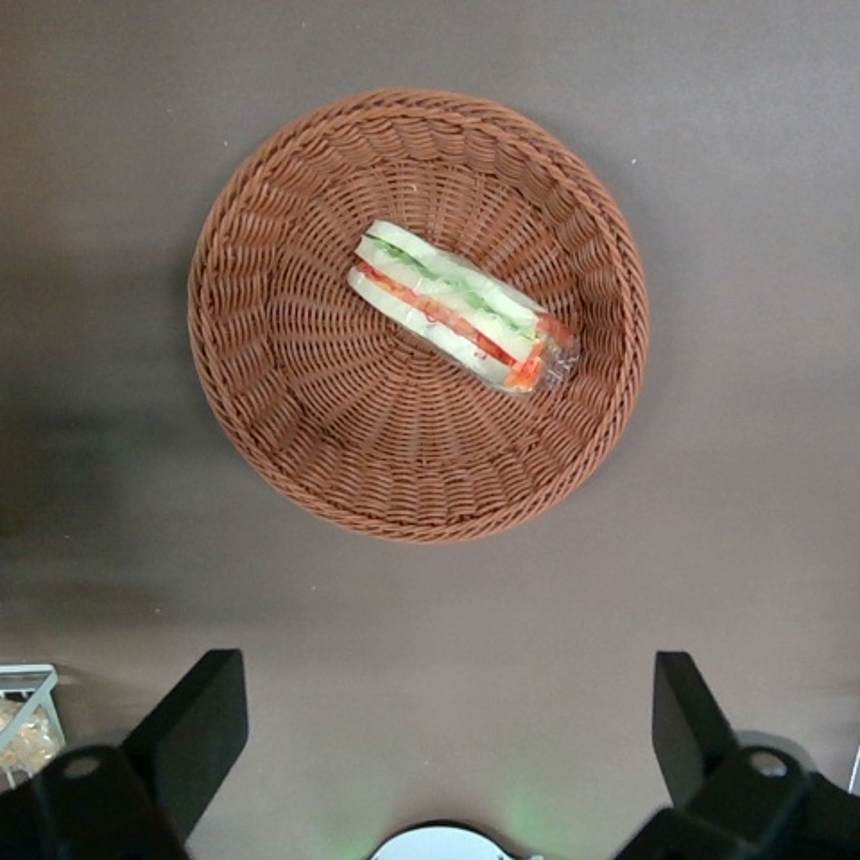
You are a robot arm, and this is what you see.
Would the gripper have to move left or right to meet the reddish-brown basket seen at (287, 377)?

Left.

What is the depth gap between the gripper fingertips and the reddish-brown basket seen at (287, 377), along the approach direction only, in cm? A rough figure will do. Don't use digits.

Thirty-four centimetres.

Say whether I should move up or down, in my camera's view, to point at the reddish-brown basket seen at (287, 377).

Up.

